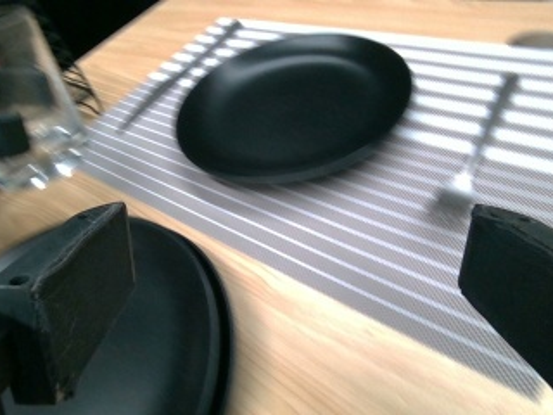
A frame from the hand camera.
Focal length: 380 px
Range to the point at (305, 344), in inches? About 8.6 inches from the camera.
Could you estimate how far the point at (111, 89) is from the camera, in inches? Looks like 18.4 inches.
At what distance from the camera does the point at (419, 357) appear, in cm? 20.4 centimeters.
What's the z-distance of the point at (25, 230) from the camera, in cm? Approximately 33.2 centimeters.
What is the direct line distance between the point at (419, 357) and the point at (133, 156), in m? Roughly 0.302 meters in a straight line.
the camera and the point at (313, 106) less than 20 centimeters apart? Nope.
